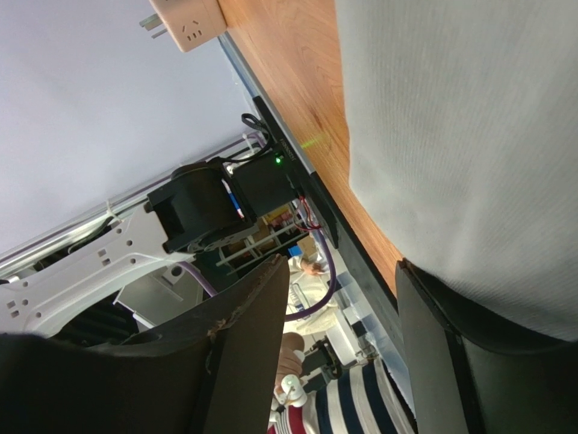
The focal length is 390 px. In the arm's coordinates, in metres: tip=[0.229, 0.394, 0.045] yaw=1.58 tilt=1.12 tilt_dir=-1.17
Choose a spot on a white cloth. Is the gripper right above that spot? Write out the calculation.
White cloth: at (540, 107)
Spot straight below the gripper: (399, 229)
Gap right in the picture ~ 0.014 m
Gap up in the picture ~ 0.096 m
Picture right, in the arm's axes = (cos(yaw), sin(yaw)) = (cos(1.58), sin(1.58)) = (-0.009, 1.000)
Picture up, in the arm's axes = (-sin(yaw), cos(yaw)) = (-1.000, -0.009)
Move = gap right * picture right + gap up * picture up = 0.014 * (-0.009, 1.000) + 0.096 * (-1.000, -0.009) = (-0.096, 0.013) m
Goal = tip + move = (0.229, 0.394) + (-0.096, 0.013) = (0.133, 0.407) m
Distance to move = sqrt((-0.096)**2 + 0.013**2) = 0.097 m
Lined up (within 0.02 m)? 0.097 >= 0.02, so no
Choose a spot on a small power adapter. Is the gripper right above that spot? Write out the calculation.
Small power adapter: at (192, 20)
Spot straight below the gripper: (399, 229)
Gap right in the picture ~ -0.320 m
Gap up in the picture ~ -0.151 m, ignoring height (the point only appears above the landing spot because of the viewpoint)
Picture right, in the arm's axes = (cos(yaw), sin(yaw)) = (cos(1.58), sin(1.58)) = (-0.009, 1.000)
Picture up, in the arm's axes = (-sin(yaw), cos(yaw)) = (-1.000, -0.009)
Move = gap right * picture right + gap up * picture up = -0.320 * (-0.009, 1.000) + (-0.151) * (-1.000, -0.009) = (0.154, -0.319) m
Goal = tip + move = (0.229, 0.394) + (0.154, -0.319) = (0.383, 0.075) m
Distance to move = sqrt(0.154**2 + (-0.319)**2) = 0.354 m
Lined up (within 0.02 m)? 0.354 >= 0.02, so no
